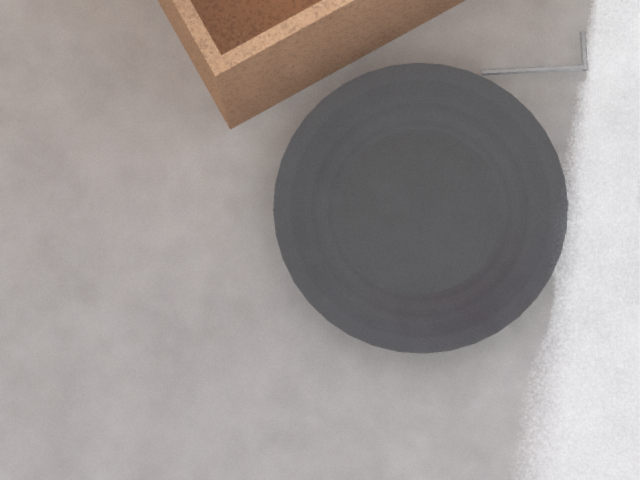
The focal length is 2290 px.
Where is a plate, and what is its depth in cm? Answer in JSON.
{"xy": [420, 208], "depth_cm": 157.2}
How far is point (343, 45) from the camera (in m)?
1.527
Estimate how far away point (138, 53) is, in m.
1.596
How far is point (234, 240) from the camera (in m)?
1.575
